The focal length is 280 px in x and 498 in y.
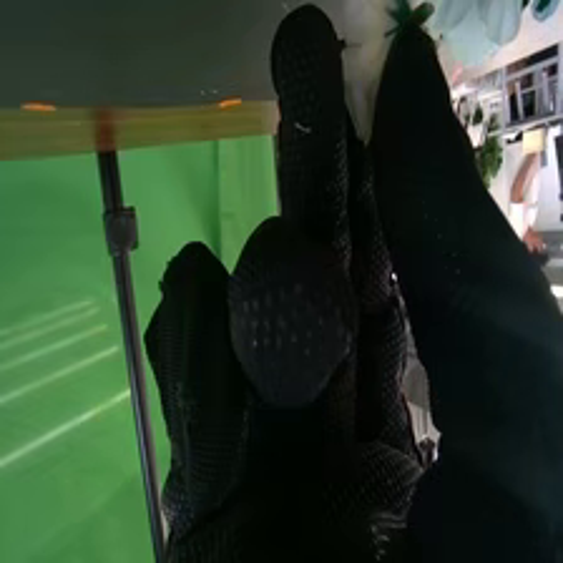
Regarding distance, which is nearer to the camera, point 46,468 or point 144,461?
point 144,461

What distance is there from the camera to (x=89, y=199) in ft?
3.132

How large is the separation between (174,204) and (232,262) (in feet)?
0.960

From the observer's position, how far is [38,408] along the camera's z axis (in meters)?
0.875

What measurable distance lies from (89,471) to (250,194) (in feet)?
2.915

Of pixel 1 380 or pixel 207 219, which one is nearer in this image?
pixel 1 380

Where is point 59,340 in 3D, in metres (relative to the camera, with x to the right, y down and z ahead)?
(-0.727, 0.111, 0.908)

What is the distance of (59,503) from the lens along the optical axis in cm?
91.5

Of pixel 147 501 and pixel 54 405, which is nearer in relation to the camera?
pixel 147 501

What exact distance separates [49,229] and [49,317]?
6.15 inches

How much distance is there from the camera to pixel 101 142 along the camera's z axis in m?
0.299

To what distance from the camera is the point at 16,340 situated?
0.839 m

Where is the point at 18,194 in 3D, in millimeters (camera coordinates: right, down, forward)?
(-790, -142, 838)

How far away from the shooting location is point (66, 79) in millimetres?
180

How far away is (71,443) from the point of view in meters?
0.935

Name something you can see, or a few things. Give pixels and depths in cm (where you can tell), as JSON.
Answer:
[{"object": "glove", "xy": [295, 315]}, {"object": "green cloth", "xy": [64, 290], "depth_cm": 91.5}]

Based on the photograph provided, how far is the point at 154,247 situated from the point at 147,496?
0.828 meters

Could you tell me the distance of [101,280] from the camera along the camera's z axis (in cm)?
98.7
